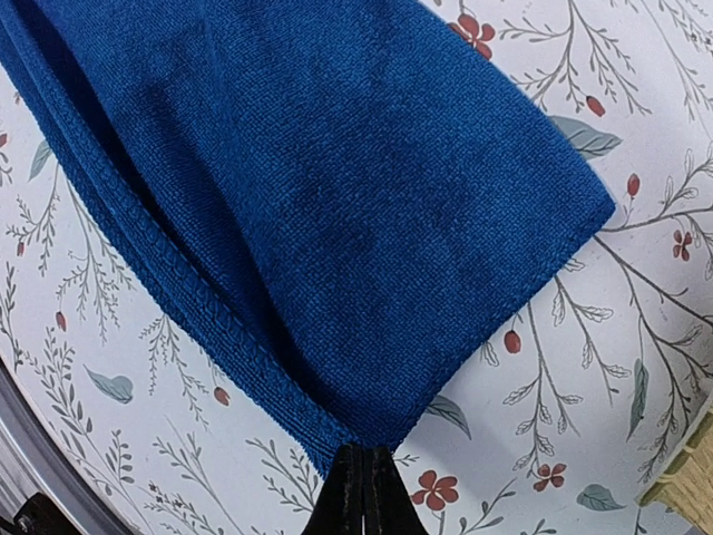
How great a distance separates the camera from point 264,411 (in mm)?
126

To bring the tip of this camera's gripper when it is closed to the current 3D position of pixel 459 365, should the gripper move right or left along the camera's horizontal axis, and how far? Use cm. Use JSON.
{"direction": "right", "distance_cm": 3.1}

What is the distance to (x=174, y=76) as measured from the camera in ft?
0.381

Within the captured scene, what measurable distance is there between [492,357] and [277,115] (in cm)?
10.4

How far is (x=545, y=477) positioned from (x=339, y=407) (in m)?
0.087

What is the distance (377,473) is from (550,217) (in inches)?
3.54

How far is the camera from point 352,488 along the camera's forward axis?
0.071 metres

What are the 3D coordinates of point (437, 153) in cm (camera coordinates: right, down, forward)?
(2.4, -3.4, 11.1)

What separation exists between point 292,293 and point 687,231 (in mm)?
148

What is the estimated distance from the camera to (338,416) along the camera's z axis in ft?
0.384

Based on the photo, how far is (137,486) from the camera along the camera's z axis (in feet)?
0.447

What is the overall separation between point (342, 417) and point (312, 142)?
88 millimetres

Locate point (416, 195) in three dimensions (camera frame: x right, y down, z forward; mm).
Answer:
(17, -21, 113)

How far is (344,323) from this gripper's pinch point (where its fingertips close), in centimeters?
4.1

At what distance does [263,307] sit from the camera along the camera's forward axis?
11.6 cm

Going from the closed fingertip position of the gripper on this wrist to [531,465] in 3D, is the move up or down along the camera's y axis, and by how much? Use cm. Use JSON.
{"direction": "down", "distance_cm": 2.3}

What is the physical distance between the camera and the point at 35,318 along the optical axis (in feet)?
0.438

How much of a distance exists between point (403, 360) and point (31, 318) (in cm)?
17.2

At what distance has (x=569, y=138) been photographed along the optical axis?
109mm

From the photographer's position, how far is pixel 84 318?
130mm

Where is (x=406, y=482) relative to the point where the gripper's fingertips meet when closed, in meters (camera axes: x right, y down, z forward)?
(0.016, 0.028, 0.031)

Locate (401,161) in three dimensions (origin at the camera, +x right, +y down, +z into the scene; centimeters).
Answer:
(1.3, -3.2, 11.2)
